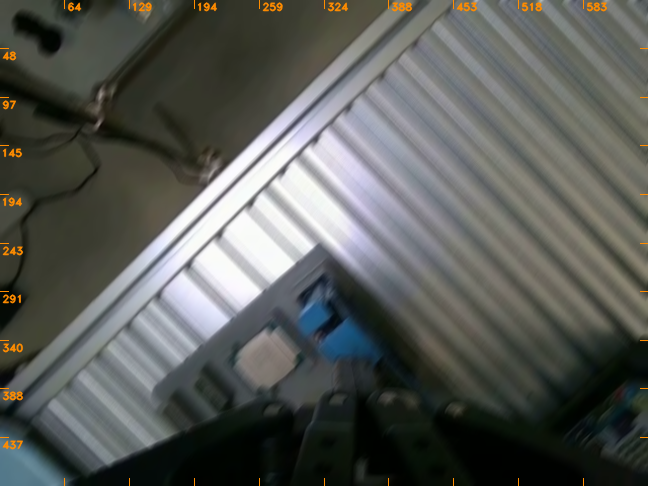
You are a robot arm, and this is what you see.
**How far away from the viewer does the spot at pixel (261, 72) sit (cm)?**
113.9

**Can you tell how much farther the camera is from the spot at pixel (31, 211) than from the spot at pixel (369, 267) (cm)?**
84.7

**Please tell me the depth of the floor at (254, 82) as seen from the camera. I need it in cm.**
114.1

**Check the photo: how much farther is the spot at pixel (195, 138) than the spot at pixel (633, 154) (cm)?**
81.2

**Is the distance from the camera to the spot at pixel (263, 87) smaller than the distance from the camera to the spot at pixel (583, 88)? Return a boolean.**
False

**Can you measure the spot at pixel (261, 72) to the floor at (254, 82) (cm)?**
3.5

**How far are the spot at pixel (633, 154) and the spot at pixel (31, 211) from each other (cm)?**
143.9

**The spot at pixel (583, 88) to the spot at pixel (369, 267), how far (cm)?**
24.3

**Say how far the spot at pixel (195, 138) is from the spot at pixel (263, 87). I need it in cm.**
24.5

